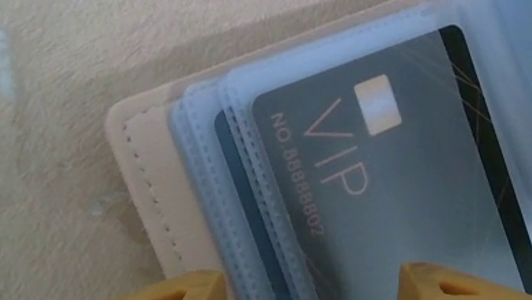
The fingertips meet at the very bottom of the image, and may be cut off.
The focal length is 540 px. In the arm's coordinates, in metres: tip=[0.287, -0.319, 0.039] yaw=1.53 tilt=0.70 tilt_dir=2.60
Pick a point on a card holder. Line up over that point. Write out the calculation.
Card holder: at (142, 164)
Going straight down, the gripper lands at: (293, 280)
Offset right in the image ≈ -0.027 m
Offset up in the image ≈ 0.022 m
Image right, in the arm's axes = (cos(yaw), sin(yaw)) = (cos(1.53), sin(1.53)) = (0.041, 0.999)
Image up, in the arm's axes = (-sin(yaw), cos(yaw)) = (-0.999, 0.041)
Move = offset right × image right + offset up × image up = -0.027 × (0.041, 0.999) + 0.022 × (-0.999, 0.041) = (-0.023, -0.026) m
Goal = tip + move = (0.287, -0.319) + (-0.023, -0.026) = (0.264, -0.345) m
Length of the move = √((-0.023)² + (-0.026)²) = 0.035 m
Lined up before the move (within 0.02 m)? 0.035 ≥ 0.02, so no
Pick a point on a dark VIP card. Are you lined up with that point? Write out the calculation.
Dark VIP card: at (419, 178)
Going straight down, the gripper lands at: (293, 280)
Offset right in the image ≈ 0.028 m
Offset up in the image ≈ 0.019 m
Image right, in the arm's axes = (cos(yaw), sin(yaw)) = (cos(1.53), sin(1.53)) = (0.041, 0.999)
Image up, in the arm's axes = (-sin(yaw), cos(yaw)) = (-0.999, 0.041)
Move = offset right × image right + offset up × image up = 0.028 × (0.041, 0.999) + 0.019 × (-0.999, 0.041) = (-0.018, 0.029) m
Goal = tip + move = (0.287, -0.319) + (-0.018, 0.029) = (0.269, -0.290) m
Length of the move = √((-0.018)² + 0.029²) = 0.034 m
Lined up (within 0.02 m)? 0.034 ≥ 0.02, so no
